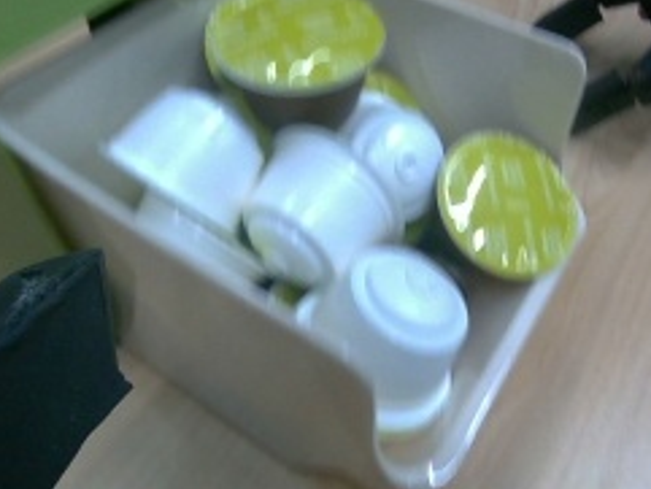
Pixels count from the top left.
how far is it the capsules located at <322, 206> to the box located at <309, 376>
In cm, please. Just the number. 5.5
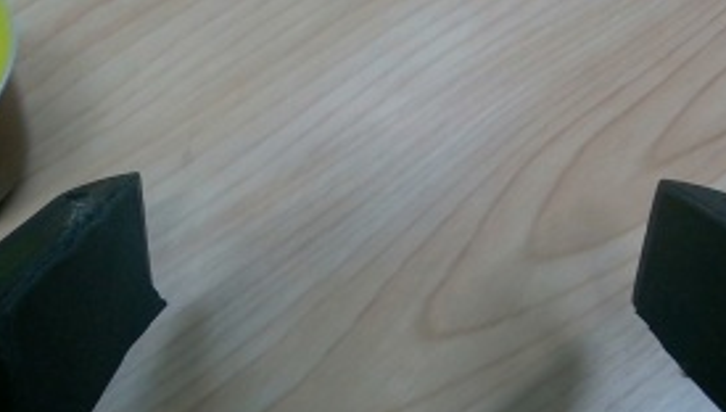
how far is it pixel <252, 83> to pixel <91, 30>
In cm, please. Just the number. 4.4
